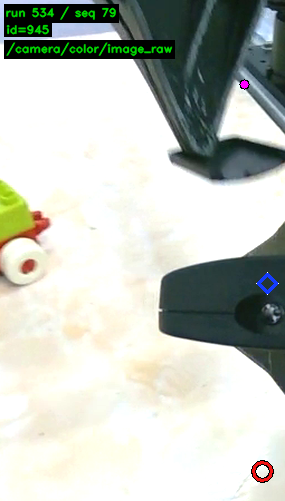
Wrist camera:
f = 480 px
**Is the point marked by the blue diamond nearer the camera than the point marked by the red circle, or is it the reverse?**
the point marked by the blue diamond

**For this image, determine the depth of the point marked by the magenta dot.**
about 530 millimetres

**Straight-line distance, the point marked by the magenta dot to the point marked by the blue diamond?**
about 496 millimetres

